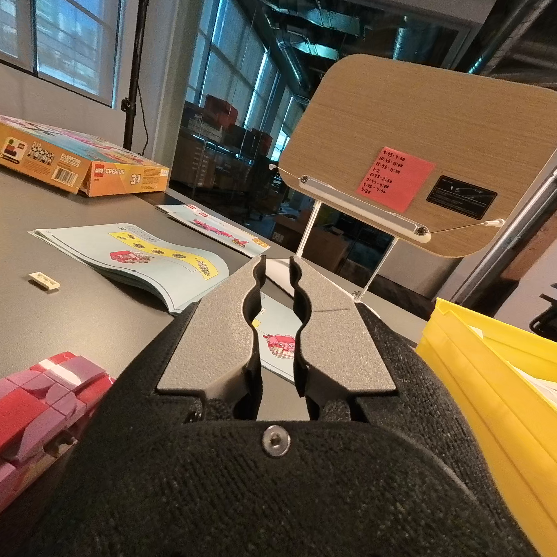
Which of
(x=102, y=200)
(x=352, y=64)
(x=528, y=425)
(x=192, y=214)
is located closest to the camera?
(x=528, y=425)

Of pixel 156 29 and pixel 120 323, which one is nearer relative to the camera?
pixel 120 323

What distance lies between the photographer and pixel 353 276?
323.8 centimetres

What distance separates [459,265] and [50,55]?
521.6 cm

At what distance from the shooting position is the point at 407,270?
3706 millimetres

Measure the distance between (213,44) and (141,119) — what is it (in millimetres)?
1830

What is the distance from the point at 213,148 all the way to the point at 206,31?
1.511 metres

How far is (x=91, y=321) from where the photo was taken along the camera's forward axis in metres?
0.191

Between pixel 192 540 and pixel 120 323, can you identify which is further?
pixel 120 323

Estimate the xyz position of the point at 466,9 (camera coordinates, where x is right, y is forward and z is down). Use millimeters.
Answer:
(1473, 1829, -2109)

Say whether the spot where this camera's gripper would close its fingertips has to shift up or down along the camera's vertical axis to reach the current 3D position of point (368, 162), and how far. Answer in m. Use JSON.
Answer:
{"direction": "up", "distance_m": 0.166}

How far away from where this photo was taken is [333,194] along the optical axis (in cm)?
35.6

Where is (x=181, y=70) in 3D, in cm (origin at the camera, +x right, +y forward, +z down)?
(-118.9, 287.1, -256.1)

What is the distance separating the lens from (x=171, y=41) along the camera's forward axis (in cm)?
254.6

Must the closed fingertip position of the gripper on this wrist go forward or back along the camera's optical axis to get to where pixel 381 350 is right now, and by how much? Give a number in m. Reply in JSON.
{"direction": "back", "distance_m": 0.078}

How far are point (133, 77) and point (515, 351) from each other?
1175 mm

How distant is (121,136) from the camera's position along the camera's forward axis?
115.81 inches

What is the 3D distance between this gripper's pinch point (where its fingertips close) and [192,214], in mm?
440

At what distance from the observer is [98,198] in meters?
0.414

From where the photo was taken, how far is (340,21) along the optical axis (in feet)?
9.255

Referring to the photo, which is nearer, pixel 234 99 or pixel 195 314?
pixel 195 314

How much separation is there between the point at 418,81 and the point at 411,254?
3779 mm

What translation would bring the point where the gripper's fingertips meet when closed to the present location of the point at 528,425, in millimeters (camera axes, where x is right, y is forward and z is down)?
(168, 4, 112)

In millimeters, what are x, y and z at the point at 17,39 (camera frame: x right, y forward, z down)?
(-2181, 1956, -1997)

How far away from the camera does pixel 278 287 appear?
0.383m

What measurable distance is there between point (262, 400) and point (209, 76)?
496.2cm

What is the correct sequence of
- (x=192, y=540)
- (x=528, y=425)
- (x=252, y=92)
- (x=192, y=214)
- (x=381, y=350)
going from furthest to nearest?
(x=252, y=92)
(x=192, y=214)
(x=528, y=425)
(x=381, y=350)
(x=192, y=540)
